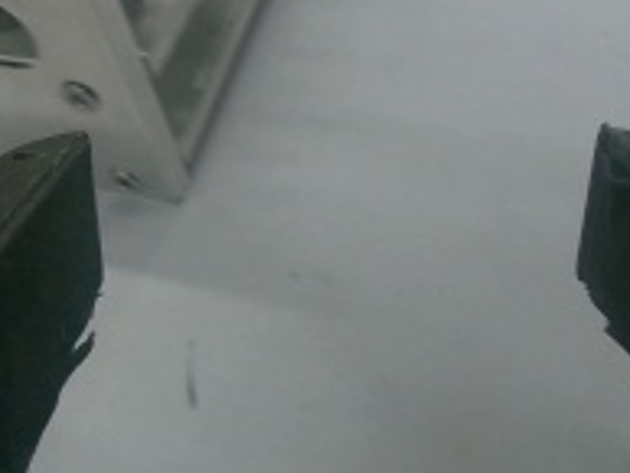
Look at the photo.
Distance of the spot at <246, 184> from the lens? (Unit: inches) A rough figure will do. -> 7 in
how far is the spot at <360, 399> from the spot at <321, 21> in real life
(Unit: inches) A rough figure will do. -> 5 in
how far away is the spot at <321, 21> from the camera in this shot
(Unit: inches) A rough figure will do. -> 8 in
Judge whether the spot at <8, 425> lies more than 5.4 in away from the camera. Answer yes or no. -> no
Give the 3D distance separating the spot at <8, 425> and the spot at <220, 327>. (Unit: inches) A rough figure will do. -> 3 in
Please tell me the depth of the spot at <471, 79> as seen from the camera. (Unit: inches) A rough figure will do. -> 7 in
